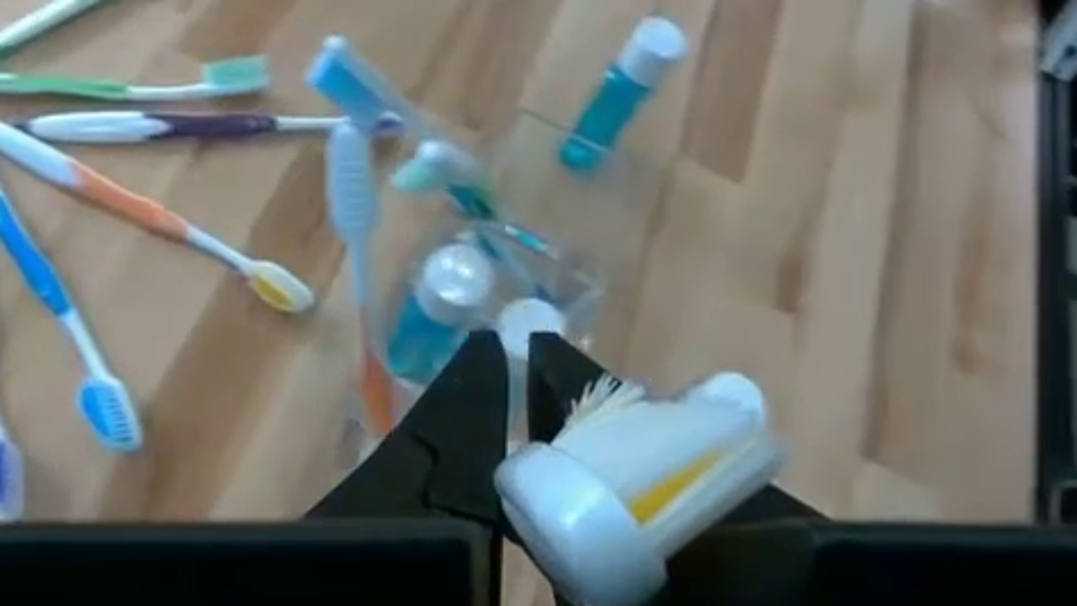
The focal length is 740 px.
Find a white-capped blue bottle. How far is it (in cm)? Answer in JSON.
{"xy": [652, 51], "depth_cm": 35.8}
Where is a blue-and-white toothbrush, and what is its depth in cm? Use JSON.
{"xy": [105, 404], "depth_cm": 30.7}
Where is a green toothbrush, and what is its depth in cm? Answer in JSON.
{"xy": [233, 78], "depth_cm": 40.3}
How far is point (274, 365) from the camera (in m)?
0.349
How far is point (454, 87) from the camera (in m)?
0.439
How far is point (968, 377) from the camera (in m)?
0.433
